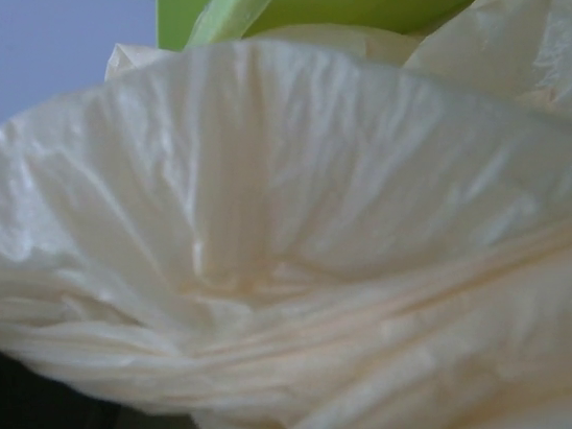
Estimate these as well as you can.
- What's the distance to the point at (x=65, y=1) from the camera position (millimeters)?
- 546 mm.
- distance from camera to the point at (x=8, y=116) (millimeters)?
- 497 mm.
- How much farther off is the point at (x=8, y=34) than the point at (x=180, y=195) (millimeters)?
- 426 mm.
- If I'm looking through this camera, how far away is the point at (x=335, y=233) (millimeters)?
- 90 mm.
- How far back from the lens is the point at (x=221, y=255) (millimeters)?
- 88 mm.
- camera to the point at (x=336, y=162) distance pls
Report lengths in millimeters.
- 90 mm.
